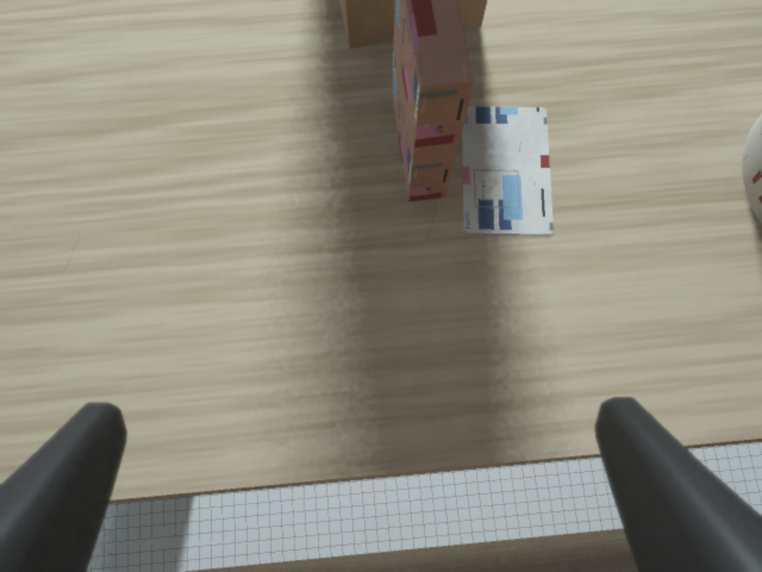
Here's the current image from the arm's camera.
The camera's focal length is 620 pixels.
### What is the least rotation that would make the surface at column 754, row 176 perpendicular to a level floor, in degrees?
7°

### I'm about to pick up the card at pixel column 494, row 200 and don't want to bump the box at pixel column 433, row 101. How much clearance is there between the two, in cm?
1.1 cm

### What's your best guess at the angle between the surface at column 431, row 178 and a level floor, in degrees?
90°

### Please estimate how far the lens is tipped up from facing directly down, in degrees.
16°

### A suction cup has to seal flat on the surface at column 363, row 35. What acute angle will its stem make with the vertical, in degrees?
90°

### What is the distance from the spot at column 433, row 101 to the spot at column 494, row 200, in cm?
11.8 cm

